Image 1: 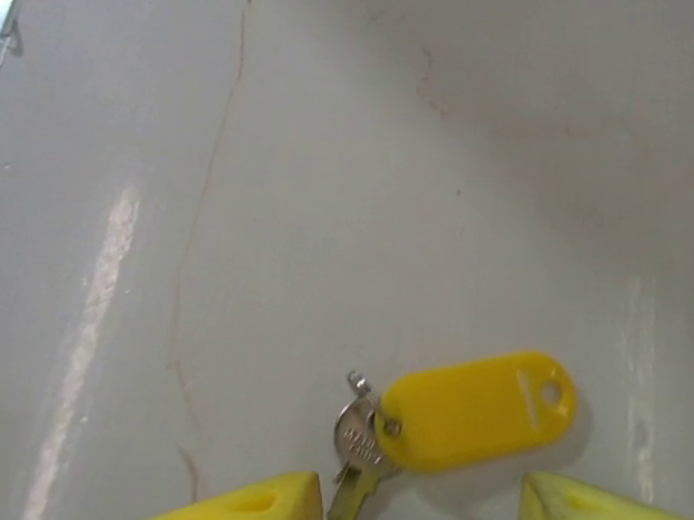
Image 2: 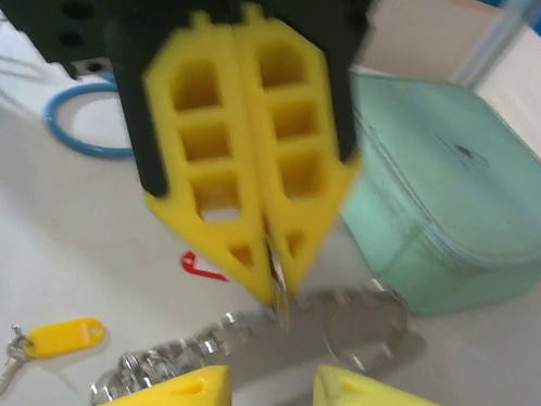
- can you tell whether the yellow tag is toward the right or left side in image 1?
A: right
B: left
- A
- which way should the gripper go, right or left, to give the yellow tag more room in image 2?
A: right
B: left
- A
